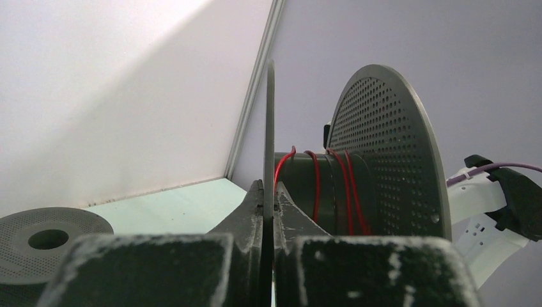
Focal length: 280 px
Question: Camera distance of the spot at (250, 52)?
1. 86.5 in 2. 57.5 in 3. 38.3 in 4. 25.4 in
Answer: 3. 38.3 in

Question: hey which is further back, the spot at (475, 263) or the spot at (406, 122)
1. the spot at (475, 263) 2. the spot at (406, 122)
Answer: 1. the spot at (475, 263)

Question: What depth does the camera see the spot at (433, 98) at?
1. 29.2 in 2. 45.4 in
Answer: 1. 29.2 in

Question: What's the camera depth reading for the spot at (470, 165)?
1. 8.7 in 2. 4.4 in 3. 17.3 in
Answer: 3. 17.3 in

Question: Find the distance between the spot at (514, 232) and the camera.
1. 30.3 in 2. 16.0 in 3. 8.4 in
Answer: 2. 16.0 in

